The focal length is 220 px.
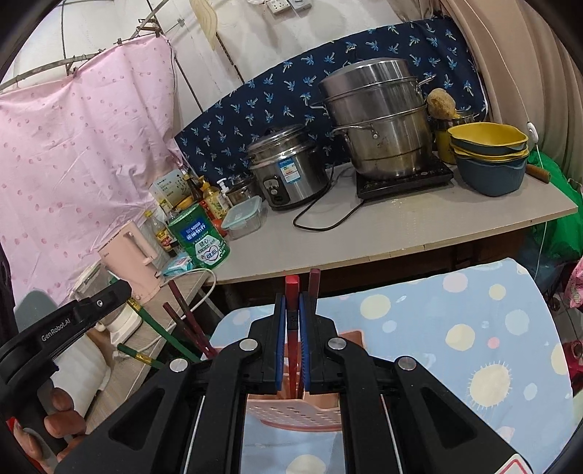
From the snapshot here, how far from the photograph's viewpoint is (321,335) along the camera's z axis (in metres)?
0.086

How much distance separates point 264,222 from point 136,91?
927 mm

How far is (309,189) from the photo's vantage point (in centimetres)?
73.3

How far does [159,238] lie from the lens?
2.934ft

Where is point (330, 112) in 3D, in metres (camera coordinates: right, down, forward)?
(0.103, -0.365, 0.542)

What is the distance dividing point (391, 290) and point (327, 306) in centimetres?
12.5

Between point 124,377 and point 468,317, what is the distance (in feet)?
2.309

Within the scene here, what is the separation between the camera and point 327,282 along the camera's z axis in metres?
0.551

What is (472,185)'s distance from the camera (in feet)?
1.386

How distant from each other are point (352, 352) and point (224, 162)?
1.149 m

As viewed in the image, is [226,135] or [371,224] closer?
[371,224]

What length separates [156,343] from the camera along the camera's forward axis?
421 millimetres

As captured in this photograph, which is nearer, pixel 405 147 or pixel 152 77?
pixel 405 147

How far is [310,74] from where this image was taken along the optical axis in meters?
0.692

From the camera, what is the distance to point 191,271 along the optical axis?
2.151ft

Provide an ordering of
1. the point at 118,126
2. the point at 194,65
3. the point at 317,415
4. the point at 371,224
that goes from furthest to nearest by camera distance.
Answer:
the point at 194,65, the point at 118,126, the point at 371,224, the point at 317,415

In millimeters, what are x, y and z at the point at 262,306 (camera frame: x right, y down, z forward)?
(-71, 142, 503)
